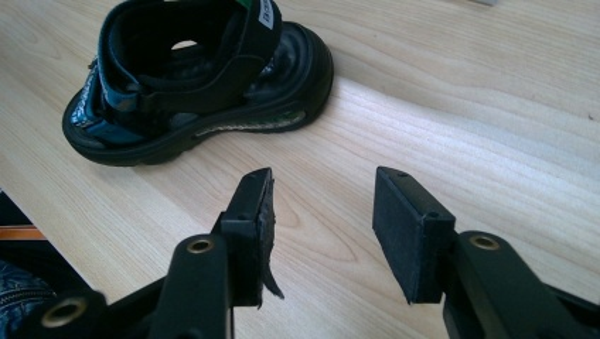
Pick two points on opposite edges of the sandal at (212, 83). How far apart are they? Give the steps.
Actual size ~ 15.0 cm
Edge pixels: (85, 83), (331, 83)
Size in the image = 331 - 85 = 246 px
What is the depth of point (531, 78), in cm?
17.7
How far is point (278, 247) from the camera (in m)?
0.189
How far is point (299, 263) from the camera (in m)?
0.183
